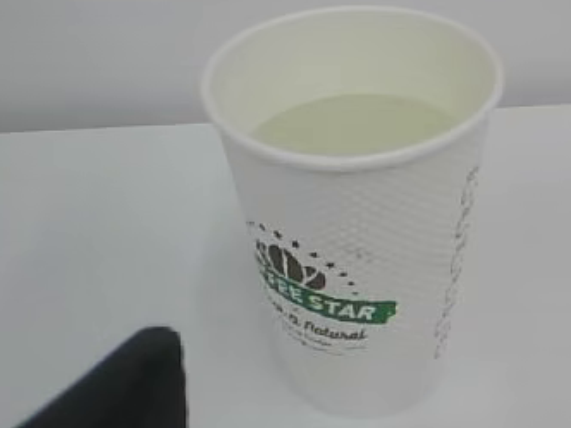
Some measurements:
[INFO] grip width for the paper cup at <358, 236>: 2.7 inches
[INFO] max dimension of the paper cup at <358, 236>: 4.9 inches
